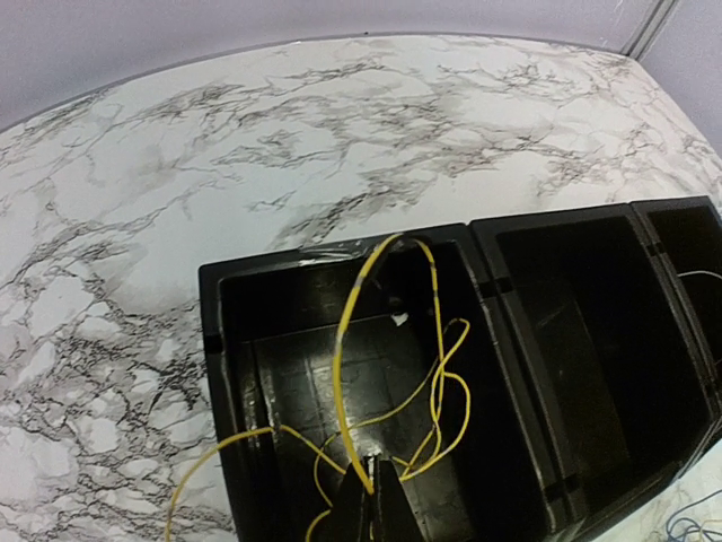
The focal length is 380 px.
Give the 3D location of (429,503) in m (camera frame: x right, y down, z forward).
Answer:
(0.033, 0.123, 0.182)

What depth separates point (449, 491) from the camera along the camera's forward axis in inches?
7.31

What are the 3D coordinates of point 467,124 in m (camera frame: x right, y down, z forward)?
(0.090, -0.140, 0.320)

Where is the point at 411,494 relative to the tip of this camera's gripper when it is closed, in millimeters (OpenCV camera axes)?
(22, 64, 91)

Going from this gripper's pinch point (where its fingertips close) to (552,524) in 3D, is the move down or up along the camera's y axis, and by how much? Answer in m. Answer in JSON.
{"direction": "down", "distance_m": 0.043}

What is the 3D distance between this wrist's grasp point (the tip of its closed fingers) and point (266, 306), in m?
0.10

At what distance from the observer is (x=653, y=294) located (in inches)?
7.01

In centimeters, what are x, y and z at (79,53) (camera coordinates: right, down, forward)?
(-30.3, -23.6, 27.2)

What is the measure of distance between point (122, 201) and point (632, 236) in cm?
35.0

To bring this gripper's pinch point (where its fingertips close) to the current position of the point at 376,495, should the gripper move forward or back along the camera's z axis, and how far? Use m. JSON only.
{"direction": "back", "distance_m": 0.019}

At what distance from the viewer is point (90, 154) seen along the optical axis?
0.858ft

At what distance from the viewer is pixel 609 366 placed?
21.9 centimetres

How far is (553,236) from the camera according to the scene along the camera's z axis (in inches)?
7.41

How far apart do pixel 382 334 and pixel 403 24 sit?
1.283 feet

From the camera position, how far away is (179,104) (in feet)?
0.97

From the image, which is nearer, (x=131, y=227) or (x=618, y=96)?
(x=131, y=227)

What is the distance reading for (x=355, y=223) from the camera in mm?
257

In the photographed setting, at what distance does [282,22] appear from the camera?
1.149 ft

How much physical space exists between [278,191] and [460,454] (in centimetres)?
20.9

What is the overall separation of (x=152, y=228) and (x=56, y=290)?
87mm

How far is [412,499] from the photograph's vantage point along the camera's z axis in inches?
7.20

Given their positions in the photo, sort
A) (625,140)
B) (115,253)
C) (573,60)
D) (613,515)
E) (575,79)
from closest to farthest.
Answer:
(613,515) < (115,253) < (625,140) < (575,79) < (573,60)

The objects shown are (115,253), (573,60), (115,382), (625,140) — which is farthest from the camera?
(573,60)

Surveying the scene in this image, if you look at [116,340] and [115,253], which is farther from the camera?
[115,253]

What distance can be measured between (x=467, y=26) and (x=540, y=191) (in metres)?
0.30

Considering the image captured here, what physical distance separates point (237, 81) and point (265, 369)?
0.27 metres

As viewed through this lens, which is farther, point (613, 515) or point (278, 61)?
point (278, 61)
